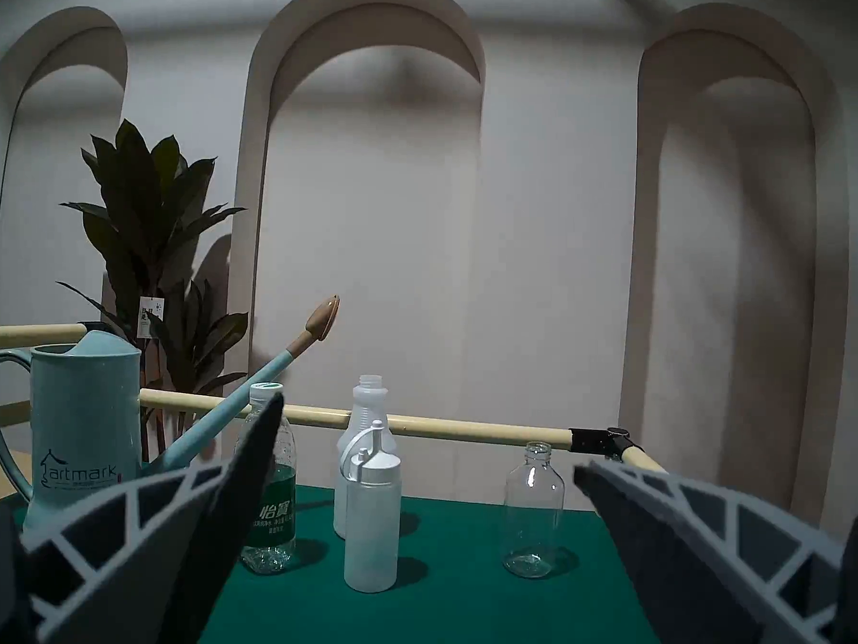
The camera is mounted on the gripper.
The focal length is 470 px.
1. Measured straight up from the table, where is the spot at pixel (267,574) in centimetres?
roughly 0.0 cm
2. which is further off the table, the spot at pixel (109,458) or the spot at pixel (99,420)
the spot at pixel (99,420)
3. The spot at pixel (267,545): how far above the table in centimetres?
roughly 3.3 cm
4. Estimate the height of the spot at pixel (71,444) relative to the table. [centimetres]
roughly 12.0 cm
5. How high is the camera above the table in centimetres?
roughly 27.3 cm
